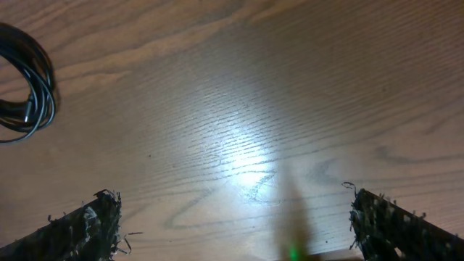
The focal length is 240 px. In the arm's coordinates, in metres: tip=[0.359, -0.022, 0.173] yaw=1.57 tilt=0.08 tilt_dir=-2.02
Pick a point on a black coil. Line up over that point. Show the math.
Black coil: pixel (26, 116)
Where the gripper would land: (242, 97)
Gap right in the picture ~ -0.265 m
Gap up in the picture ~ -0.027 m
Picture right, in the arm's axes = (cos(yaw), sin(yaw)) = (cos(1.57), sin(1.57)) = (0.001, 1.000)
Picture up, in the arm's axes = (-sin(yaw), cos(yaw)) = (-1.000, 0.001)
Move = gap right * picture right + gap up * picture up = -0.265 * (0.001, 1.000) + (-0.027) * (-1.000, 0.001) = (0.027, -0.265) m
New position = tip + move = (0.359, -0.022) + (0.027, -0.265) = (0.386, -0.287) m
Length of the move = sqrt(0.027**2 + (-0.265)**2) = 0.266 m
Lined up before moving (within 0.02 m)? 0.266 >= 0.02, so no
